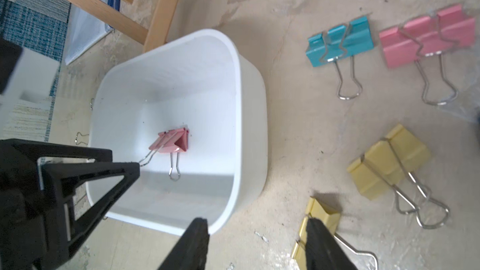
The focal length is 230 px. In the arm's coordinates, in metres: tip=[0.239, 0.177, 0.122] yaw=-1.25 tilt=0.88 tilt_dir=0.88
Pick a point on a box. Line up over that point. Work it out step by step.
Box: at (252, 121)
Where the gripper would land: (328, 202)
Gap right in the image ≈ -0.047 m
Gap up in the image ≈ 0.060 m
Image right, in the arm's axes = (cos(yaw), sin(yaw)) = (cos(-1.25), sin(-1.25)) = (0.315, -0.949)
Image up, in the arm's axes = (-sin(yaw), cos(yaw)) = (0.949, 0.315)
Move = gap right × image right + gap up × image up = -0.047 × (0.315, -0.949) + 0.060 × (0.949, 0.315) = (0.042, 0.064) m
New position = tip + move = (0.239, 0.177) + (0.042, 0.064) = (0.281, 0.241) m
Length of the move = √(0.042² + 0.064²) = 0.077 m
Lined up before moving (within 0.02 m)? 0.077 ≥ 0.02, so no
